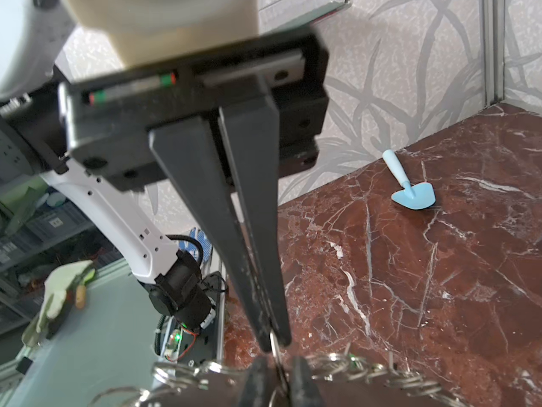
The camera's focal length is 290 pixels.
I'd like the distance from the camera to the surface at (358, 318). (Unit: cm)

41.8 cm

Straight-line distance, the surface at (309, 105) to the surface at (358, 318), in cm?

36.8 cm

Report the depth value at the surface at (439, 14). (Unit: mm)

627 mm

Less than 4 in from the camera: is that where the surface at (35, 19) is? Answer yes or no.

no

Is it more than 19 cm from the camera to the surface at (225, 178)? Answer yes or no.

no

